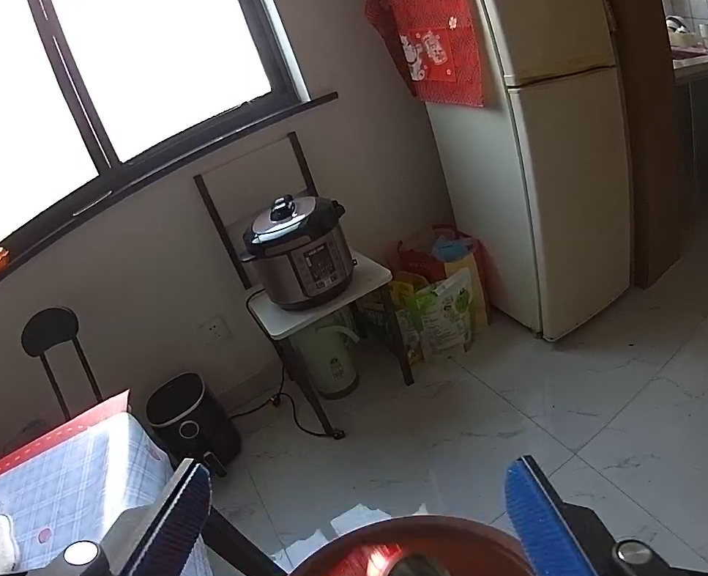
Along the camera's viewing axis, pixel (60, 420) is 134 cm out.
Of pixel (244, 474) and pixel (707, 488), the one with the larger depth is pixel (244, 474).
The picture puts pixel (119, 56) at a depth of 123 cm.
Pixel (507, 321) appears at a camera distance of 162 cm.
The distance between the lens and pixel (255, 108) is 150 cm.
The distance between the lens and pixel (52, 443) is 57 cm.
